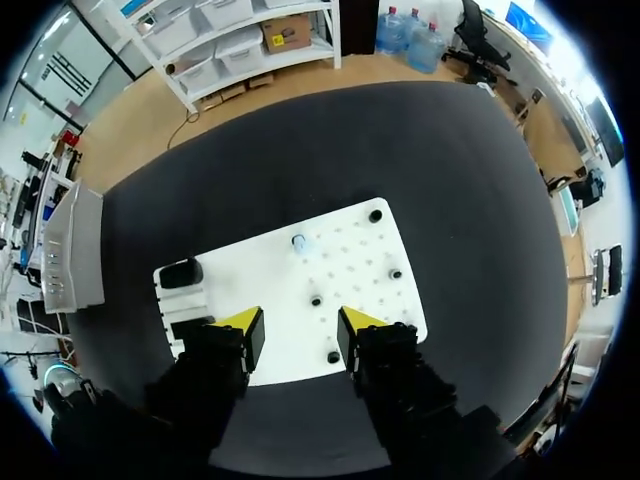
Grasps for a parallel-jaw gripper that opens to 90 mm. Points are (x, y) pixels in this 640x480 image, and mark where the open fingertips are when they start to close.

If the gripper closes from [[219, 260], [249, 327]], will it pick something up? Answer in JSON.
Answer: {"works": false, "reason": "misses"}

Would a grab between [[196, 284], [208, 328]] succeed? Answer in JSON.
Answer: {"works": false, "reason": "finger_hits_object"}

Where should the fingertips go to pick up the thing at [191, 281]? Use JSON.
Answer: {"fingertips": [[184, 254], [191, 296]]}

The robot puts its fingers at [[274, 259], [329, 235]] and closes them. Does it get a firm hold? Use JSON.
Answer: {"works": true}

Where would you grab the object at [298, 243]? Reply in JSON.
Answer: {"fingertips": [[285, 251], [316, 239]]}

